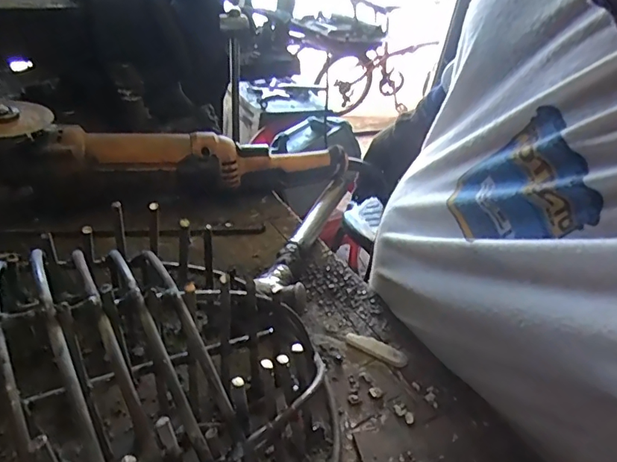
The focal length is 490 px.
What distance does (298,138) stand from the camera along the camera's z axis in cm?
174.9

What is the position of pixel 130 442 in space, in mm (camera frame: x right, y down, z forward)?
(-107, 128, 294)

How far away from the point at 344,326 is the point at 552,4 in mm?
259

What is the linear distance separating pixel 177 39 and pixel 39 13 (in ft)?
0.722

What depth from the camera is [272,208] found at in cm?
53.1

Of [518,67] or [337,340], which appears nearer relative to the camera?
[518,67]

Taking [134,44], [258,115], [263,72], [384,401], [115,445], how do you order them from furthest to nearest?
[258,115]
[263,72]
[134,44]
[384,401]
[115,445]

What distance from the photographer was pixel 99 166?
459mm

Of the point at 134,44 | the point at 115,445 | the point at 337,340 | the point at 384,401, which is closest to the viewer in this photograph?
the point at 115,445

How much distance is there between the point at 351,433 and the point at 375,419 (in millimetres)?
20

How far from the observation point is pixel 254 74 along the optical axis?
143.0cm

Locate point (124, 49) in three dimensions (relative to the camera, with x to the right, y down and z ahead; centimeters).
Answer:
(-27.6, -27.2, 72.9)

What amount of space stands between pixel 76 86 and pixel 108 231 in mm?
380

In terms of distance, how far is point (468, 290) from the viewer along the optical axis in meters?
0.266

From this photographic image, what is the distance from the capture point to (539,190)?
0.699ft

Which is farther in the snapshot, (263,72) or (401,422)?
(263,72)

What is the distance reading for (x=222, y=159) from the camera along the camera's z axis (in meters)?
0.504

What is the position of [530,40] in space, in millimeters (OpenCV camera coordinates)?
(111, -96, 244)

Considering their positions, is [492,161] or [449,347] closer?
[492,161]

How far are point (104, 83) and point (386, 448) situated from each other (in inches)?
26.99

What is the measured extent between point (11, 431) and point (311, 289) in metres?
0.234

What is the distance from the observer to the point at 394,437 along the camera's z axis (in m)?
0.308

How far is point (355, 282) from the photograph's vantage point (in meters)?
0.432
